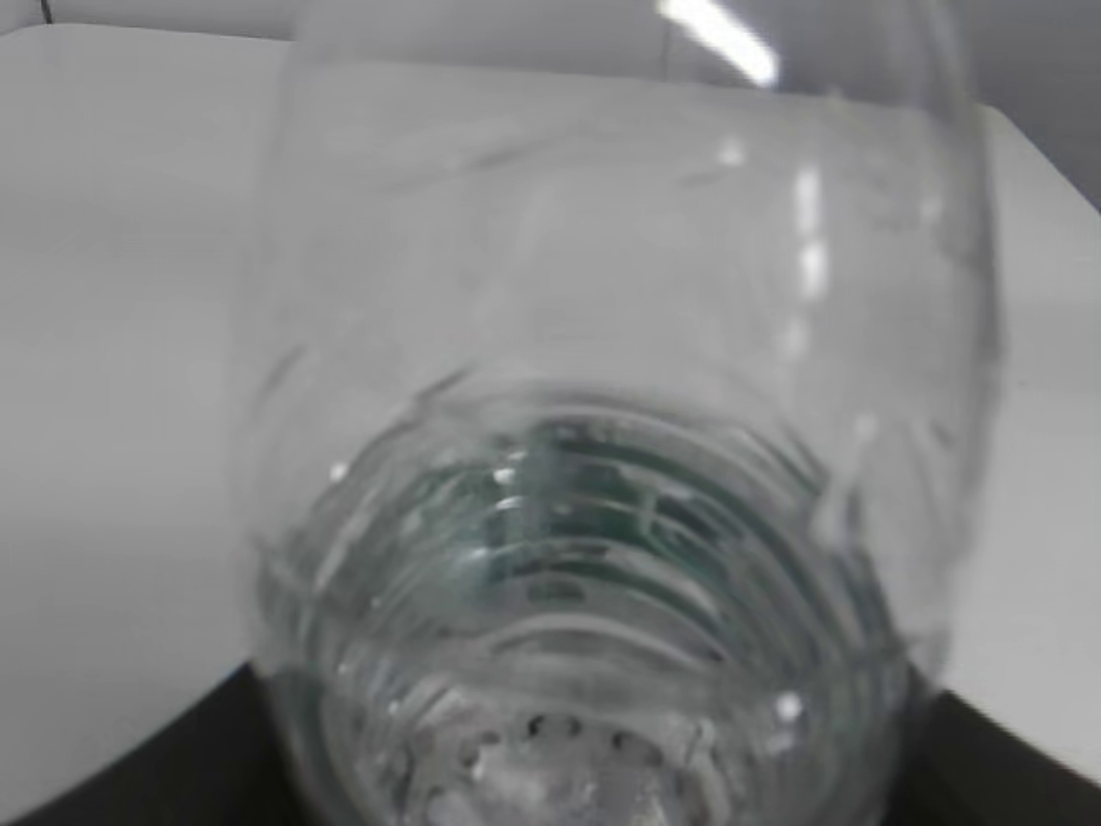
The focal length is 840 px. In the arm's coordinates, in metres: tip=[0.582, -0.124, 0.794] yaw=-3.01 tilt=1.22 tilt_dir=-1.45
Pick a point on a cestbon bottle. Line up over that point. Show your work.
Cestbon bottle: pixel (620, 484)
Spot straight below the gripper: (557, 810)
Offset right in the image ≈ 0.014 m
Offset up in the image ≈ 0.070 m
Image right, in the arm's axes = (cos(yaw), sin(yaw)) = (cos(-3.01), sin(-3.01)) = (-0.991, -0.131)
Image up, in the arm's axes = (-sin(yaw), cos(yaw)) = (0.131, -0.991)
Move = offset right × image right + offset up × image up = 0.014 × (-0.991, -0.131) + 0.070 × (0.131, -0.991) = (-0.005, -0.071) m
Target = tip + move = (0.582, -0.124) + (-0.005, -0.071) = (0.577, -0.195) m
Length of the move = √((-0.005)² + (-0.071)²) = 0.071 m
Already lined up (within 0.02 m)? 0.071 ≥ 0.02, so no
